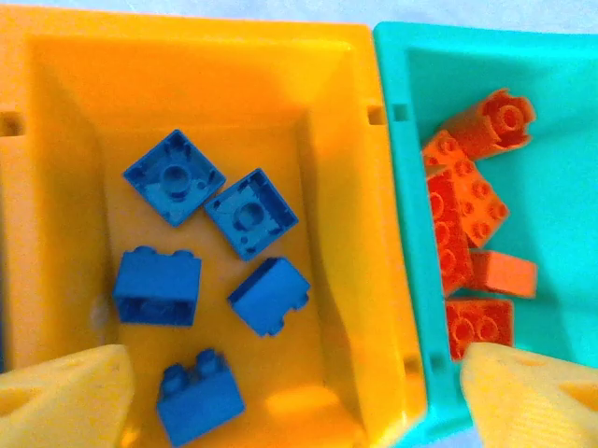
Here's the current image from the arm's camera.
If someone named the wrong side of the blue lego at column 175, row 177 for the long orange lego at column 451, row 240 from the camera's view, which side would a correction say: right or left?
right
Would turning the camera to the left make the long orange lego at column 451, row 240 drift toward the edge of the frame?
yes
